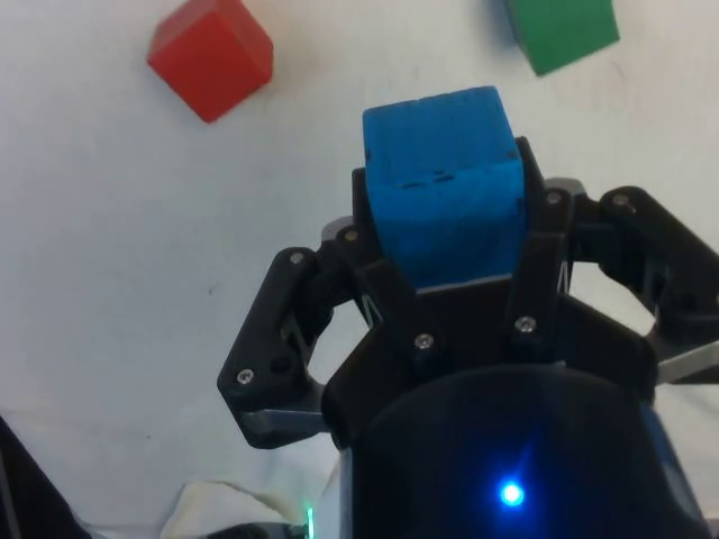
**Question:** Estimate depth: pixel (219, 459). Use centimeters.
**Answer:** approximately 71.8 centimeters

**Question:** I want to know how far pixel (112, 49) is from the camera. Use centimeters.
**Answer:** approximately 42.3 centimeters

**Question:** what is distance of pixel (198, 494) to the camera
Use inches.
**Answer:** approximately 29.4 inches

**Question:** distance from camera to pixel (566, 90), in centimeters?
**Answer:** approximately 45.7 centimeters

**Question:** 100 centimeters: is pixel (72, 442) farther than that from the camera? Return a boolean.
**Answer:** false

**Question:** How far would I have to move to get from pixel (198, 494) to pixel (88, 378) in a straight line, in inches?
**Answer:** approximately 8.0 inches

